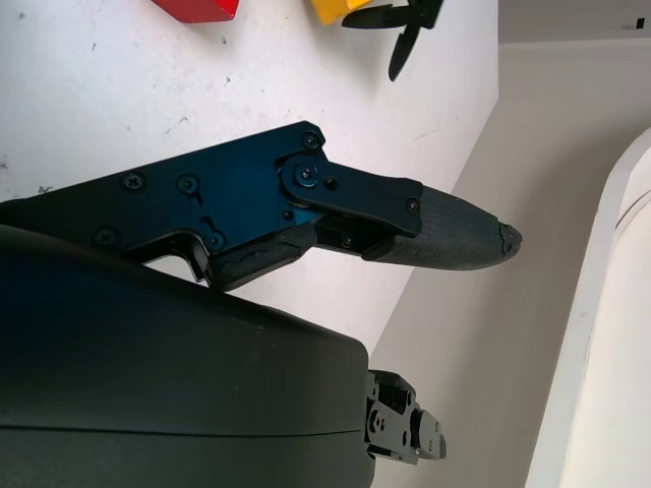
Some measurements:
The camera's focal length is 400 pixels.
Distance from camera to the surface at <434, 328> minus distance to the surface at <104, 63>: what is it? -> 29.4 in
Q: distance between the surface at <575, 111> and the surface at <387, 313>? -> 40.9 in
does the surface at <620, 226> sit closer to the lens than the surface at <387, 313> does
(yes/no) -> No
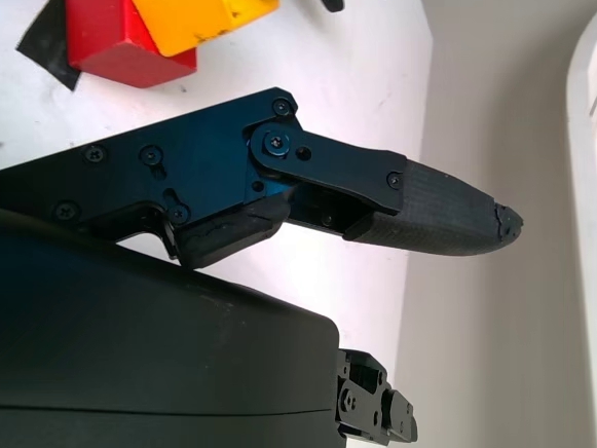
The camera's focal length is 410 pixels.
Distance from camera to the surface at <428, 375> minus distance to the surface at <385, 5>: what is it? -> 8.4 in
Q: distance between the surface at <200, 54> and the surface at <499, 420>? -> 33.5 in
does the surface at <379, 337> sit closer to the lens than the surface at <499, 420> does
(yes/no) -> Yes
